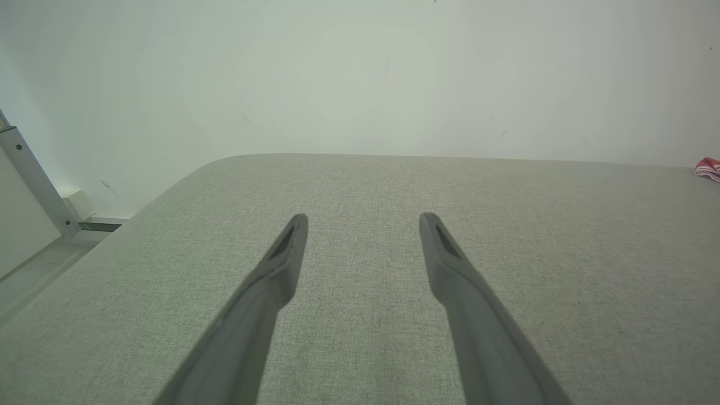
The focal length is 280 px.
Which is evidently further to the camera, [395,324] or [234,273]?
[234,273]

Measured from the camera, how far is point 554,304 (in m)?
0.212

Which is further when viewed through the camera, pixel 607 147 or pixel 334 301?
pixel 607 147

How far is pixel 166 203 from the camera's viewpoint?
360 millimetres

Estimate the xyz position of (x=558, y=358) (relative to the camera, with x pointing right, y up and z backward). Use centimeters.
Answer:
(13.7, -10.0, -18.2)

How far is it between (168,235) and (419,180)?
31.4cm

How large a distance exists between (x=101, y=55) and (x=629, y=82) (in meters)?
1.153

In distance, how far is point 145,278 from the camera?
0.808 feet

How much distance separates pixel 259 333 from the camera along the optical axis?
0.071 meters

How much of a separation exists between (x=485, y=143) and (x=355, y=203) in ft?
1.496

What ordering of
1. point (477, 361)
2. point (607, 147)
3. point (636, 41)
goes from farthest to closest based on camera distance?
point (607, 147) > point (636, 41) > point (477, 361)

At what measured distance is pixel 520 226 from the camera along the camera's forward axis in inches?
11.32

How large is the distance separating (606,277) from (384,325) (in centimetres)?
20.2

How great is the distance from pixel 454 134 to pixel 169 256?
1.938 feet

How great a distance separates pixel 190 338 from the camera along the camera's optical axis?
0.642 ft

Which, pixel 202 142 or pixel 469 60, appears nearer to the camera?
pixel 469 60

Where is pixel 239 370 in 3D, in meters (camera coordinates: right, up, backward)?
(-0.027, -0.035, -0.060)

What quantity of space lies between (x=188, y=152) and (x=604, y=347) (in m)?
0.827

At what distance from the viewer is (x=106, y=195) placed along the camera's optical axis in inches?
29.94

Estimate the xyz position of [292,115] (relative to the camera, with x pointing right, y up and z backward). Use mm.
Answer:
(-157, 227, -625)

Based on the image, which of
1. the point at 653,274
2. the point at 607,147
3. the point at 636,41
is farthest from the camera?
the point at 607,147

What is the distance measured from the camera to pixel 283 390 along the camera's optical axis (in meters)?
0.170

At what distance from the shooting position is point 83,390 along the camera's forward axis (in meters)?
0.166
